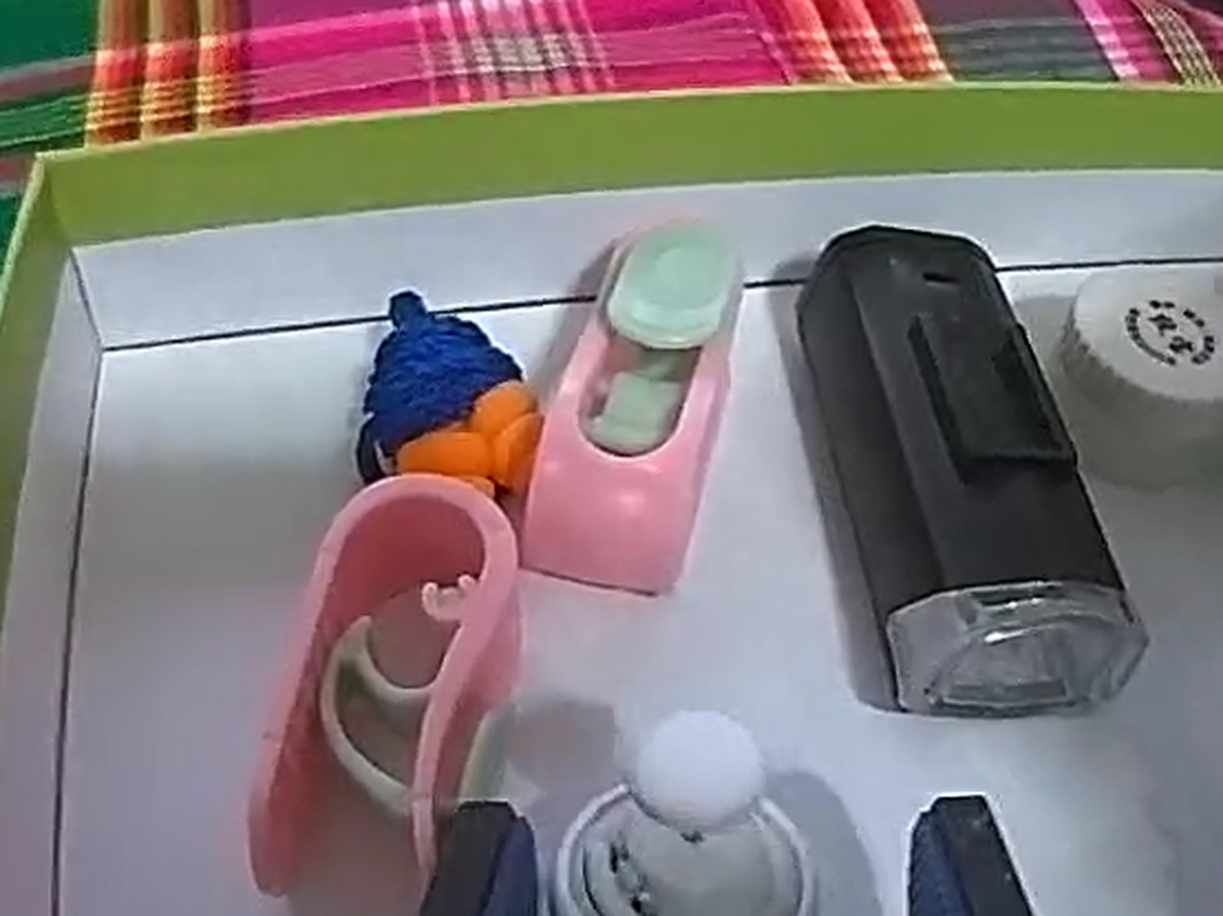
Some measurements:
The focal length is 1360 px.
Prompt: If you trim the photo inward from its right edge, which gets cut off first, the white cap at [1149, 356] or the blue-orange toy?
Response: the white cap

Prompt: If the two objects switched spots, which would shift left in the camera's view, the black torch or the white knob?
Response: the black torch

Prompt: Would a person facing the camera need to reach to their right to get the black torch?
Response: no

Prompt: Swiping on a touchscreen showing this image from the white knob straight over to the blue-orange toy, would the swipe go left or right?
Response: left

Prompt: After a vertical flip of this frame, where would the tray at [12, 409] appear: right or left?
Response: left

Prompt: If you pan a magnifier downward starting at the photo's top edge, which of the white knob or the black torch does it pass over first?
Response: the black torch

